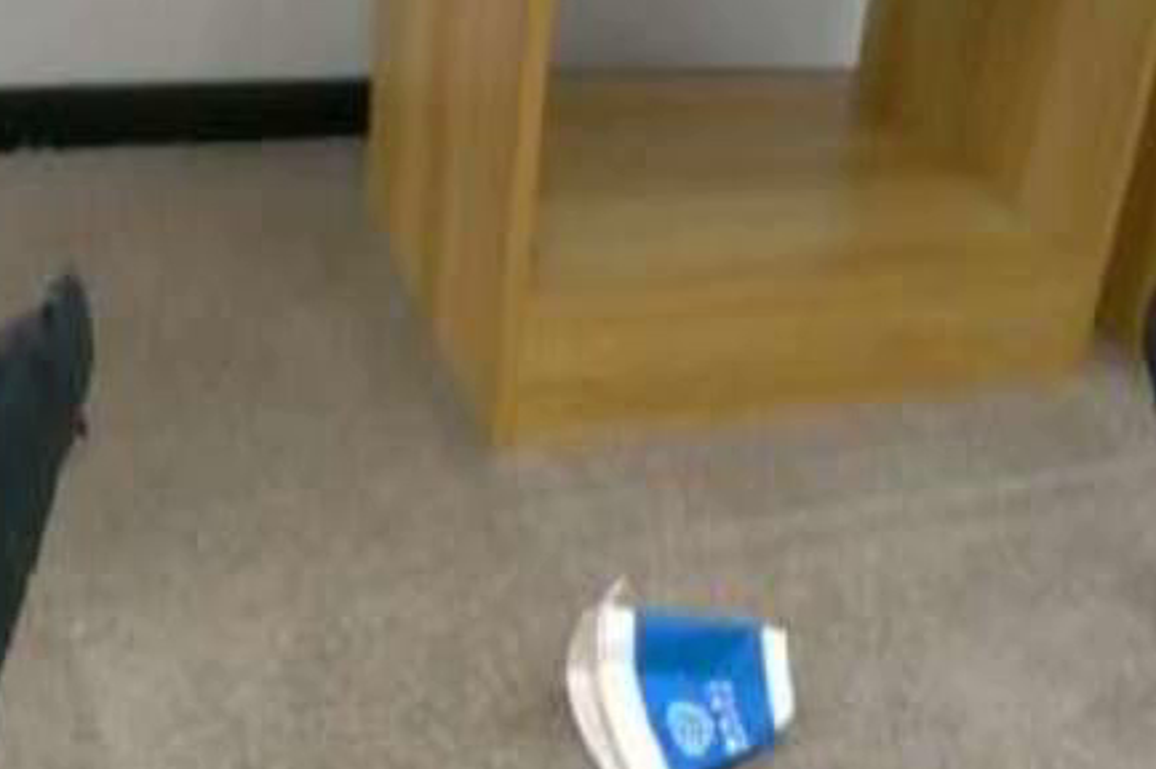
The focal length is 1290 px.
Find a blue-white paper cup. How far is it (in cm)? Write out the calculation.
Position in the image: (682, 695)
Edges: (576, 717), (780, 631)
Size in pixels = √((780 - 576)² + (717 - 631)²) = 221 px
Real size ≈ 12.6 cm
Distance from the camera = focal length · real size / size in pixels = 1290 · 12.6 / 221 = 73.5 cm
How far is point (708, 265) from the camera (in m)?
1.030
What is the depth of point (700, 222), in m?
1.087
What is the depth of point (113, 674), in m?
0.749
